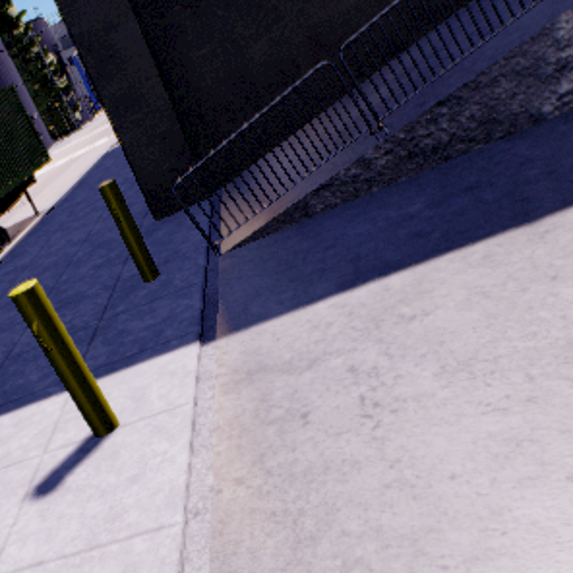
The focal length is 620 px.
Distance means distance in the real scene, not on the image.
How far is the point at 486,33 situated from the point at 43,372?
6094 millimetres

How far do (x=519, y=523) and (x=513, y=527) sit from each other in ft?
0.10

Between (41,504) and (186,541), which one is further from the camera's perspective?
(41,504)

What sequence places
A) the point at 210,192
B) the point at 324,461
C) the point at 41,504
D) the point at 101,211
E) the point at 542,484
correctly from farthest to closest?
the point at 101,211
the point at 210,192
the point at 41,504
the point at 324,461
the point at 542,484

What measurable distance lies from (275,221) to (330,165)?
2.97 feet

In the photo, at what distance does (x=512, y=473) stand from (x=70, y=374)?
2735mm

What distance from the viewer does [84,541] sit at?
318 cm

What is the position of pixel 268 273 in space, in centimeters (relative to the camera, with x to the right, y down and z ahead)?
(-22, -8, 614)

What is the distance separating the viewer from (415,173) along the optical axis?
7184mm

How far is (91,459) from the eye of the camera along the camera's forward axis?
3973mm

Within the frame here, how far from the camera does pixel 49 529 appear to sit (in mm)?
3381

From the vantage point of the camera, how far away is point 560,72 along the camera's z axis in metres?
7.01

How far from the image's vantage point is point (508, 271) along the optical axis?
4.49 meters

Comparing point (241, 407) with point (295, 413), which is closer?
point (295, 413)

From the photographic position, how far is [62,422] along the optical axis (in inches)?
183

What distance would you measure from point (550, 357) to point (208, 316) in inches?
120

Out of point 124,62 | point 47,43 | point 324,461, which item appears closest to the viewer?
point 324,461

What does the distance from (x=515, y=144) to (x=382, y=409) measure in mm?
4167

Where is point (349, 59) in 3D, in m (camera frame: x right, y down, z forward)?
(0.78, -3.16, 10.12)

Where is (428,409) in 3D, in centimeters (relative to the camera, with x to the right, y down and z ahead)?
(72, 67, 339)

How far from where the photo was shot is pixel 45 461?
417 cm

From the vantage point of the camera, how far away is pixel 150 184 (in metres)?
9.89
